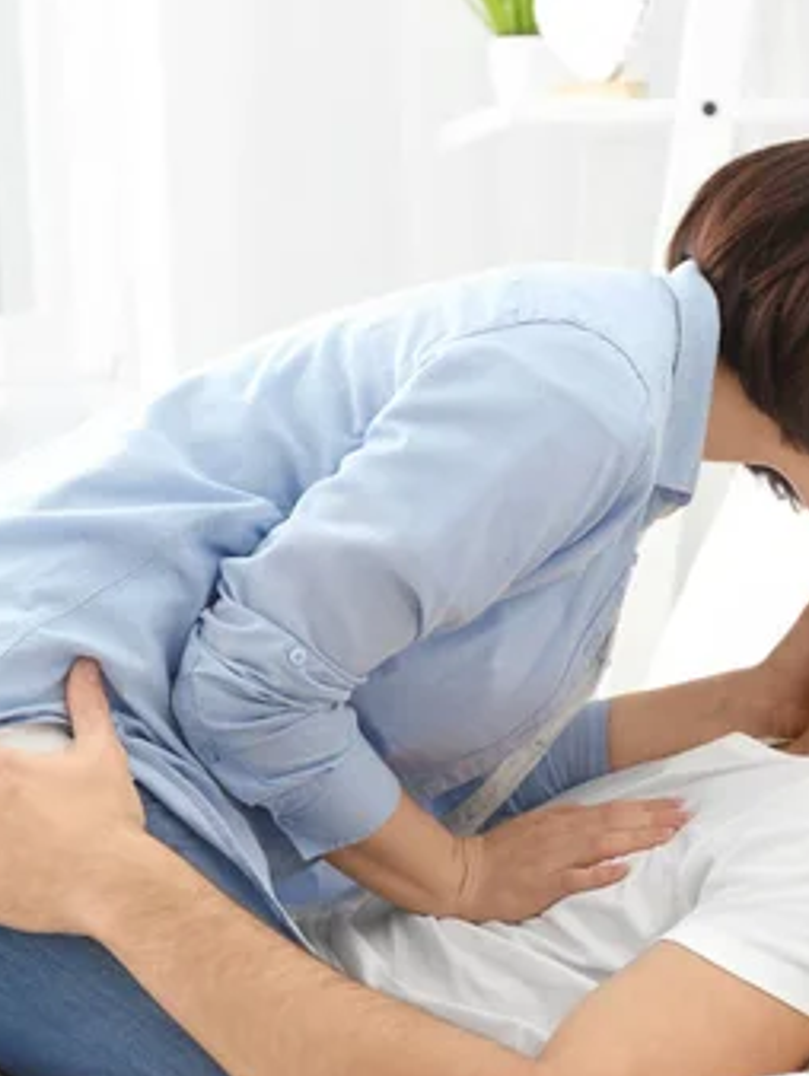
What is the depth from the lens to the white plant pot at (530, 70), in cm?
280.3
